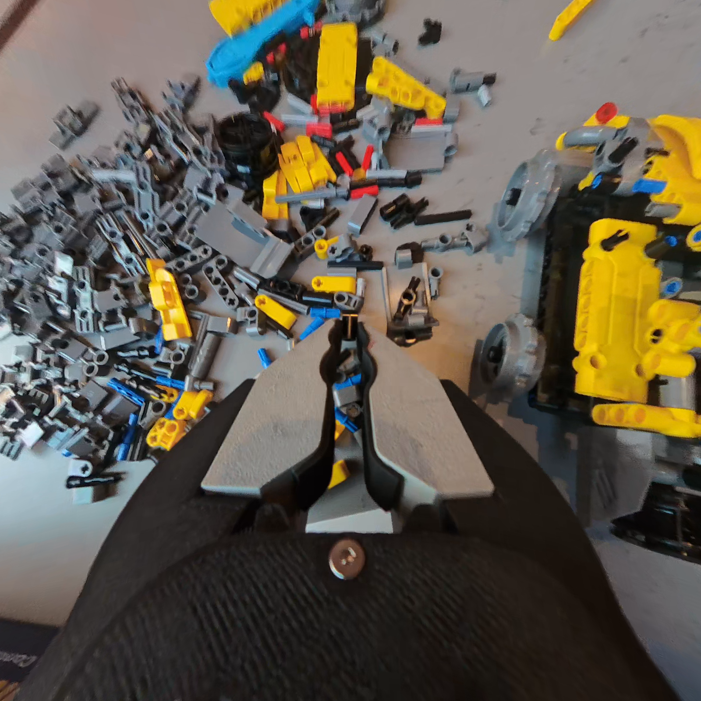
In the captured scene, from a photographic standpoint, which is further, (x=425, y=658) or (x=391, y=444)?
(x=391, y=444)

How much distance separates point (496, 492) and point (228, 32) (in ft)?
0.944

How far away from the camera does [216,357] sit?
165 mm

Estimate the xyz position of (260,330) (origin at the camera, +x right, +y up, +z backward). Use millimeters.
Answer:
(-48, 11, -158)

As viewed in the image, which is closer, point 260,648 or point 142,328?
point 260,648

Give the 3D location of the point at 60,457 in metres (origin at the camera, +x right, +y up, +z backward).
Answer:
(-0.158, -0.058, -0.160)

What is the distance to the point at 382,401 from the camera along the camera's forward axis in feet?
0.286

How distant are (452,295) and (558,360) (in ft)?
0.193

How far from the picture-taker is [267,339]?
0.165 meters

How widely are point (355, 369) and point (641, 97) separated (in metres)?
0.230

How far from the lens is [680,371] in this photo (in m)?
0.089

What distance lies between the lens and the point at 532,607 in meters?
0.044

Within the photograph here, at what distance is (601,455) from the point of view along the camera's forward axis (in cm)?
10.9

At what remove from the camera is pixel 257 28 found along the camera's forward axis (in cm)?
19.2

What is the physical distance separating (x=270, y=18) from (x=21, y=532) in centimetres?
33.4

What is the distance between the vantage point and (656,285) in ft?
0.379

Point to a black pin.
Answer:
(349,326)
